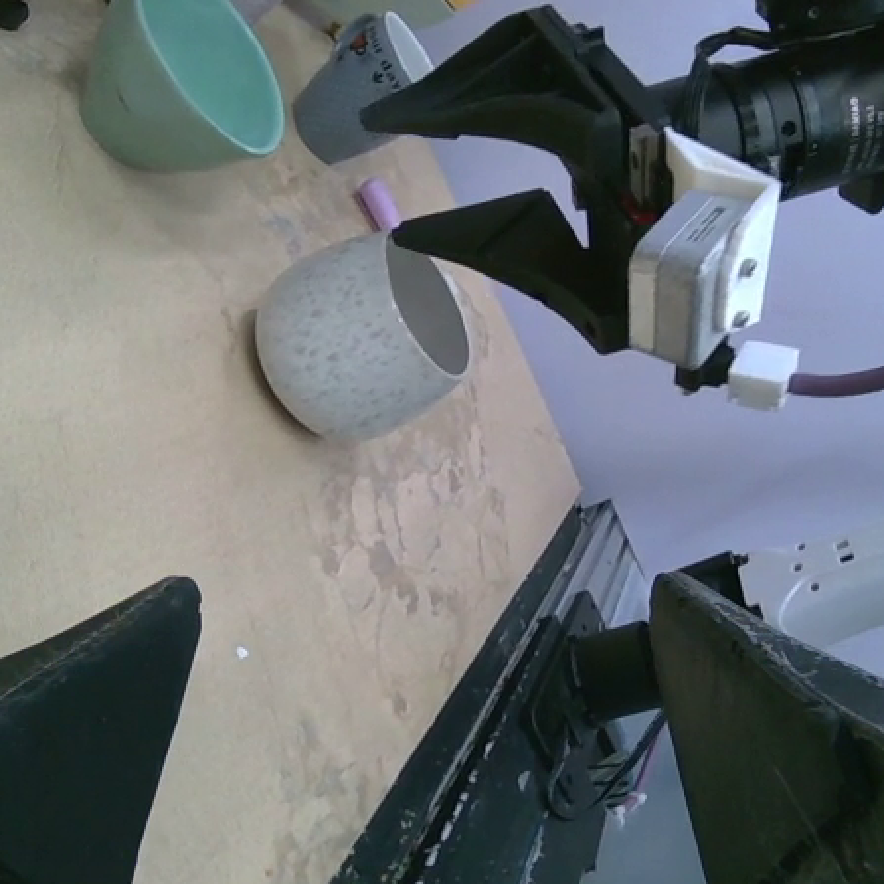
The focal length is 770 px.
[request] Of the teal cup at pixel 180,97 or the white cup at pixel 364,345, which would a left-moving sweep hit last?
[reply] the teal cup
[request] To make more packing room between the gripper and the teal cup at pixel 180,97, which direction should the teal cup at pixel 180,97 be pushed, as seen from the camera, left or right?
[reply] left
